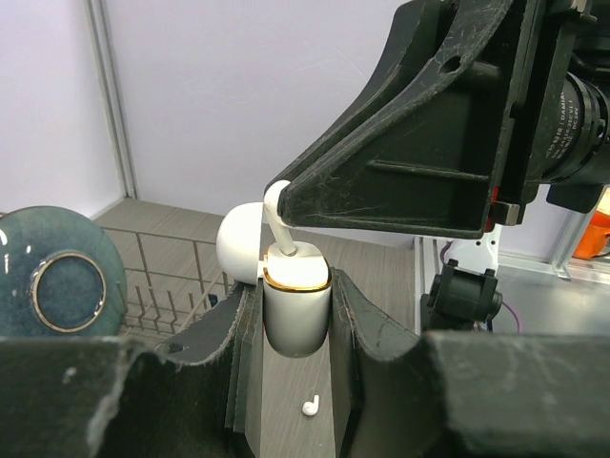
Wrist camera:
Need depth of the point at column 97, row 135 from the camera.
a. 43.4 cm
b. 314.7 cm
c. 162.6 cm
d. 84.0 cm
d.
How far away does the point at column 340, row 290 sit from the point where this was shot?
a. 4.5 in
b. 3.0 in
a.
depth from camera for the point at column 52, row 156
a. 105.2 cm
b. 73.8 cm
b.
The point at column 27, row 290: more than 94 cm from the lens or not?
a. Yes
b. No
b.
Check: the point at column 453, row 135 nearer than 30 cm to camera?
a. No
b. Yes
b.
